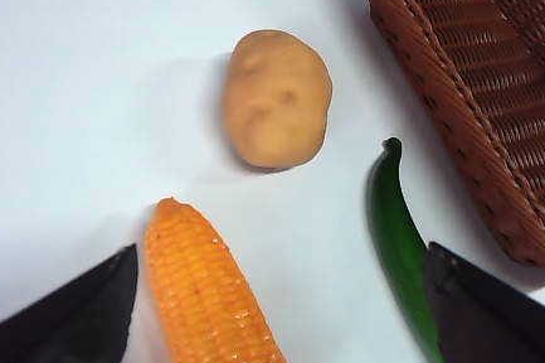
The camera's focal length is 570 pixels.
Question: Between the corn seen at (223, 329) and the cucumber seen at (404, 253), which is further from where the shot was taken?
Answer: the cucumber

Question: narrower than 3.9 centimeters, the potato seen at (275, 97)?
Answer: no

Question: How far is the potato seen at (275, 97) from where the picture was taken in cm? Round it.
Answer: approx. 31 centimeters

